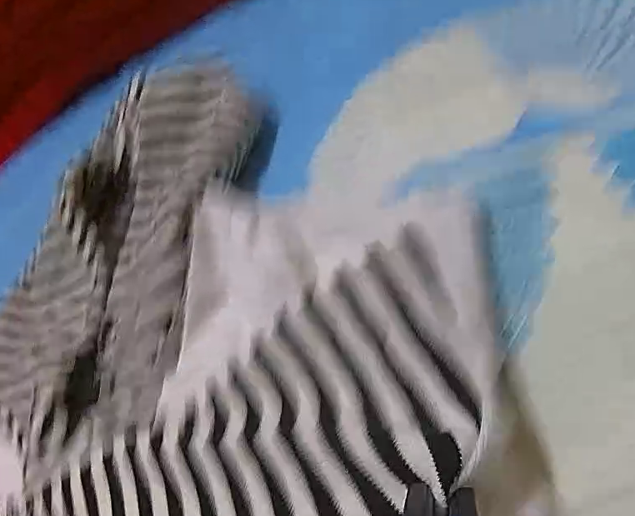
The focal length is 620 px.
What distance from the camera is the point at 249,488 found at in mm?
243

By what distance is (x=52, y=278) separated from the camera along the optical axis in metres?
0.438

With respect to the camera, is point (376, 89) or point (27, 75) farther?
point (27, 75)

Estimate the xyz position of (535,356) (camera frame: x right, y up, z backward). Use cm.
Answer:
(8.0, -3.6, -21.9)

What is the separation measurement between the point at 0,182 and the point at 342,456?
70.4 cm

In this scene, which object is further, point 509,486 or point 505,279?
point 505,279

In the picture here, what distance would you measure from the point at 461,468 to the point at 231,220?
0.191 m

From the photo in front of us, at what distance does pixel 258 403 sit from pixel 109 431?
0.102 meters

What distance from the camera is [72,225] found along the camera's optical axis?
16.84 inches

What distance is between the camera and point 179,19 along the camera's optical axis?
0.682m

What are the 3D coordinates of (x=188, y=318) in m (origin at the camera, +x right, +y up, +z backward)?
(-0.069, -0.030, -0.326)

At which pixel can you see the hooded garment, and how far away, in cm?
[315, 369], 26.3 cm

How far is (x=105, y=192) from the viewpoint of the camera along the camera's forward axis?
0.426 metres

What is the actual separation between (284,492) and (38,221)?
45.3cm

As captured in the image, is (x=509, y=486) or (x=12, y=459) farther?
(x=12, y=459)

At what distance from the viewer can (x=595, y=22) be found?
34.2 cm

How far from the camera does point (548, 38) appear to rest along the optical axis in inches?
13.83

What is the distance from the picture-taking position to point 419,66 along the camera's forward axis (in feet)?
1.301
